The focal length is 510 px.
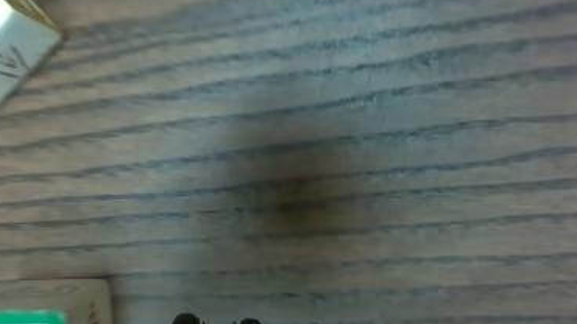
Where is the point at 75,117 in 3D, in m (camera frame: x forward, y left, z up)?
(0.141, 0.062, 0.013)

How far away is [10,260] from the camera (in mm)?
142

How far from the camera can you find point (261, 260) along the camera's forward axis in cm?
14.1

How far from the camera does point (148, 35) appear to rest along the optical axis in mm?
141

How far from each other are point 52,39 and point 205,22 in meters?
0.043

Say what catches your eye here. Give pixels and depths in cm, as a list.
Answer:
- counter (488,116): 14.0 cm

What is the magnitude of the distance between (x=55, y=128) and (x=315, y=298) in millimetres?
89

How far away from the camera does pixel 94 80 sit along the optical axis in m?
0.141

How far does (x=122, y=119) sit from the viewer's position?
0.141 meters

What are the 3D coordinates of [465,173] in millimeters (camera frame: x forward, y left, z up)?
(140, -46, -3)

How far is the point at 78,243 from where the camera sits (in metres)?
0.142

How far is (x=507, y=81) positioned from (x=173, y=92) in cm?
9.0

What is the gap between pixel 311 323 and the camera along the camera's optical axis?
14.1 cm

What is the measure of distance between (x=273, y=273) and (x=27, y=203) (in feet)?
0.246

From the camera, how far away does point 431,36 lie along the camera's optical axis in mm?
140
